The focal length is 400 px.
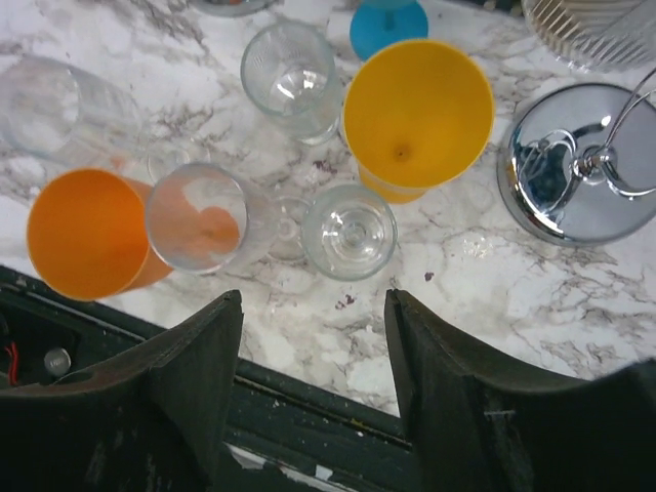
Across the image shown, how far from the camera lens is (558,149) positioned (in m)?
0.355

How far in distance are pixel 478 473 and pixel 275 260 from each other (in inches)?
13.73

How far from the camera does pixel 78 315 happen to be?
0.429 meters

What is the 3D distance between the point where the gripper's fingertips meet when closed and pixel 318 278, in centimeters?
25.0

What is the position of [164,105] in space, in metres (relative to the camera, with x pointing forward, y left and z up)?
(0.413, 0.173, 0.149)

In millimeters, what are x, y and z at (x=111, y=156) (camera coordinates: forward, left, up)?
(268, 148, 62)

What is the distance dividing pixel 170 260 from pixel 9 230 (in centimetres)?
36.6

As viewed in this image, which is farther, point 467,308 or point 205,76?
point 205,76

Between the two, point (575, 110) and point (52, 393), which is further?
point (575, 110)

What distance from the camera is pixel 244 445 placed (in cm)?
40.8

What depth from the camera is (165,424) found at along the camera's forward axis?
7.9 cm

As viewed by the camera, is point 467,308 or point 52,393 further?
point 467,308

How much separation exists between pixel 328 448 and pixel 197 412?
0.344 metres

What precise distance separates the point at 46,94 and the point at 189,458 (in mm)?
246

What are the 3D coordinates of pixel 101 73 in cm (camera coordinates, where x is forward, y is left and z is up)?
(42.0, 24.3, 18.6)

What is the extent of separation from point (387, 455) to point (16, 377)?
0.405 meters

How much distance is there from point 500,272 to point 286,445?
0.893ft

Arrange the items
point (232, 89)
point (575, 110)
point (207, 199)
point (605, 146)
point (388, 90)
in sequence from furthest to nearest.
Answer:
point (232, 89)
point (575, 110)
point (605, 146)
point (388, 90)
point (207, 199)

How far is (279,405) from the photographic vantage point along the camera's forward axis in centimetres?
40.5

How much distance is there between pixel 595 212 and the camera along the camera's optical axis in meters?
0.352

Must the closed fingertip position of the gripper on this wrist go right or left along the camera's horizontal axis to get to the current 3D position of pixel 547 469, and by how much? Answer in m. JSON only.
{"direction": "right", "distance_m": 0.031}

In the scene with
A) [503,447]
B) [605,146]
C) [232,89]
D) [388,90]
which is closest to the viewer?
[503,447]

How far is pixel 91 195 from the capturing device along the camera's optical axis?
0.270m

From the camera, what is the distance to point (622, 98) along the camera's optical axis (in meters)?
0.348

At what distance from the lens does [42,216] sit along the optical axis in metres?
0.255

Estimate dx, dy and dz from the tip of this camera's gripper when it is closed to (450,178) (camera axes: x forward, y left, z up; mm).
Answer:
(74, -72, 58)

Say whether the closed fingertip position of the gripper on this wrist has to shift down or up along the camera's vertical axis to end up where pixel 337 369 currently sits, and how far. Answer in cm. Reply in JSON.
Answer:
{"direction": "down", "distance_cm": 10.0}
